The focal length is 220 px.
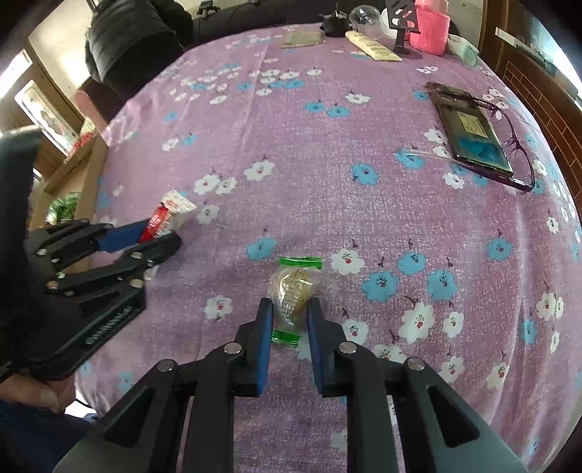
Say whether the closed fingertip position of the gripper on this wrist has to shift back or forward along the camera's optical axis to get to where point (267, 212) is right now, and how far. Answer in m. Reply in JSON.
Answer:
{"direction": "forward", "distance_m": 0.033}

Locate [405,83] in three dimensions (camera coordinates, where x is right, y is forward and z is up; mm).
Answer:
(151, 206, 213)

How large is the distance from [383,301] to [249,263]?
0.293ft

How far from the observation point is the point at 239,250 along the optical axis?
0.153m

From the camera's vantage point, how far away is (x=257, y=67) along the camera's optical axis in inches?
10.89

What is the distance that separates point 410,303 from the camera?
117 millimetres

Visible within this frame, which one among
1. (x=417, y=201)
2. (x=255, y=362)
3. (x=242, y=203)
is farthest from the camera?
(x=242, y=203)

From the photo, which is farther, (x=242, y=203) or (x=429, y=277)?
(x=242, y=203)

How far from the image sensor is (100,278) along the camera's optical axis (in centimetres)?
8.9

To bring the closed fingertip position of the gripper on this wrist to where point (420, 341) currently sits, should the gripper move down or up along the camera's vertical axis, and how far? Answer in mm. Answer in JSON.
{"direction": "down", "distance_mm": 20}

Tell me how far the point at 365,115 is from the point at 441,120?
3.48 inches

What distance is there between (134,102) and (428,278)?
0.625 metres

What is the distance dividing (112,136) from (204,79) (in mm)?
221

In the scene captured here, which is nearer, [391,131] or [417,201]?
[417,201]

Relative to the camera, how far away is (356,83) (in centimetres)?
21.5

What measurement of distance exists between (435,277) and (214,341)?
14.7cm

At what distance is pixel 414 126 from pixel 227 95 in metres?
0.241

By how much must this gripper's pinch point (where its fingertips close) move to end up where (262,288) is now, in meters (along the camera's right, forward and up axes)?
(-0.019, 0.010, 0.010)

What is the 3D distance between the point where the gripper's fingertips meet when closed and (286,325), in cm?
1.8

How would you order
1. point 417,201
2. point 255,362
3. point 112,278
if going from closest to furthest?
point 255,362 → point 112,278 → point 417,201

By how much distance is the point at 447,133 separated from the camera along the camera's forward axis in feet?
0.528

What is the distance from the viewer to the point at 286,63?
265mm

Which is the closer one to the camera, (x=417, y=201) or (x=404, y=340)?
(x=404, y=340)

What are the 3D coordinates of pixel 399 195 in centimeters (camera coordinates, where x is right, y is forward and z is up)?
(8.1, 14.8, 3.8)

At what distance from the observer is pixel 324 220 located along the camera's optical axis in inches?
5.94

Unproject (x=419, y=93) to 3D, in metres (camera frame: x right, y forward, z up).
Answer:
(0.161, 0.195, 0.190)

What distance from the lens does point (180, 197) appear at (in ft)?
0.544
